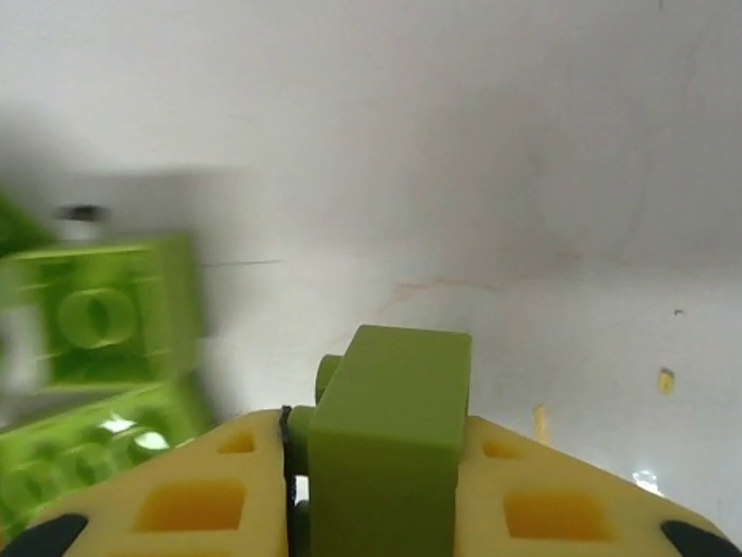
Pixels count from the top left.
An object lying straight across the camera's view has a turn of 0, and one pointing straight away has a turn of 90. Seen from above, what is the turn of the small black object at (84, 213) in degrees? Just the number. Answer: 1
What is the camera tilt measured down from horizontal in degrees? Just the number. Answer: 75
